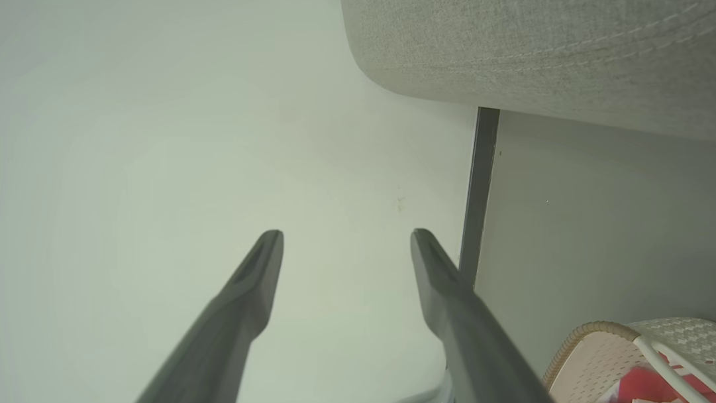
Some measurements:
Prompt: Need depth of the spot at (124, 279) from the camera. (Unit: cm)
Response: 60.8

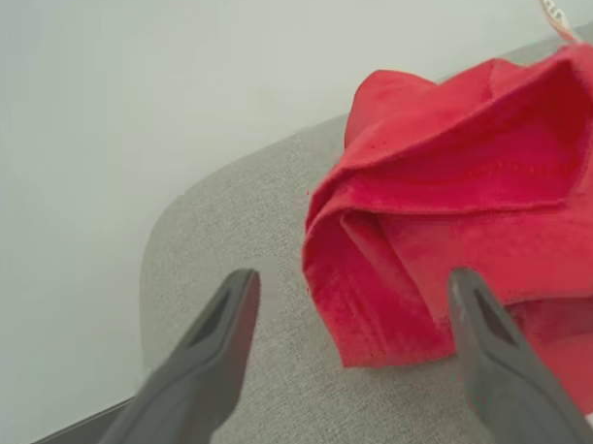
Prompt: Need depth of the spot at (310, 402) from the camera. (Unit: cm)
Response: 18.6

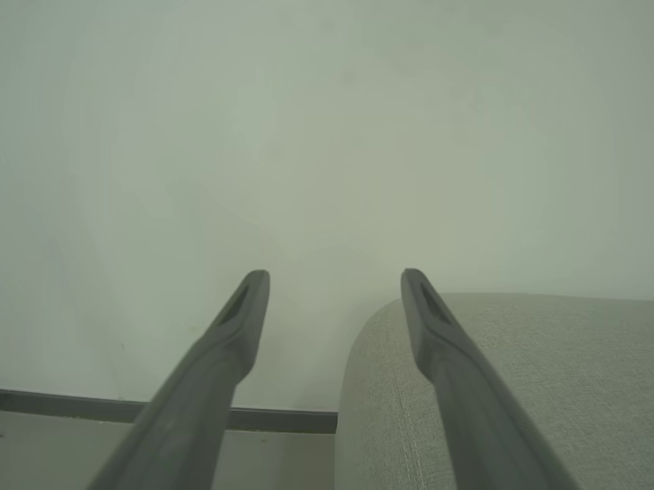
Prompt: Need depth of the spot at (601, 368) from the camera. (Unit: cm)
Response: 24.7

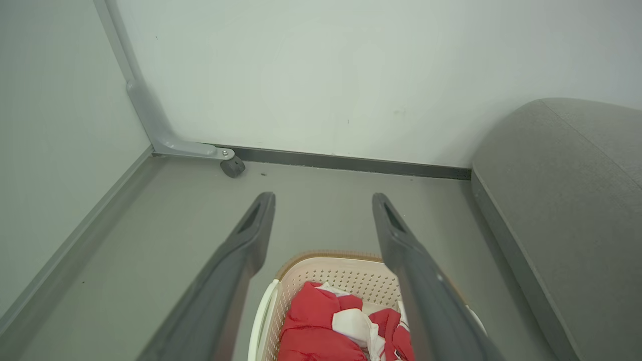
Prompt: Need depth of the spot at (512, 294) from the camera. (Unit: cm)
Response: 54.0

